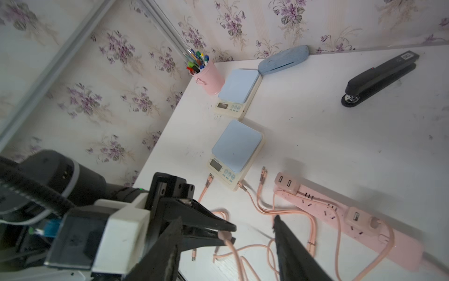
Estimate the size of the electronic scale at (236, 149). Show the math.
True size ≈ 16.4 cm
Opposite edges: (219, 178), (249, 127)
Apparent size = sqrt((249 - 219)^2 + (178 - 127)^2) = 59 px
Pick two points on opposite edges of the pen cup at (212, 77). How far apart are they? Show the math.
True size ≈ 8.2 cm
Opposite edges: (202, 86), (219, 72)
Apparent size = sqrt((219 - 202)^2 + (86 - 72)^2) = 22 px
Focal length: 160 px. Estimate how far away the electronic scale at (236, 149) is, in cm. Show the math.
Depth = focal length * true size / apparent size = 160 * 16.4 / 59 = 44.5 cm
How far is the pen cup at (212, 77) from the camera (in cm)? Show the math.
Depth = focal length * true size / apparent size = 160 * 8.2 / 22 = 59.6 cm
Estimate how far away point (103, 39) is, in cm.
57.2
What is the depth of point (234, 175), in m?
0.44
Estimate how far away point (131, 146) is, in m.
0.72
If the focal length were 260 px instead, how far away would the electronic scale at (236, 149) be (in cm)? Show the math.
Depth = focal length * true size / apparent size = 260 * 16.4 / 59 = 72.3 cm
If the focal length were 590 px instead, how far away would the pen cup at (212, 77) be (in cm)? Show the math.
Depth = focal length * true size / apparent size = 590 * 8.2 / 22 = 219.9 cm
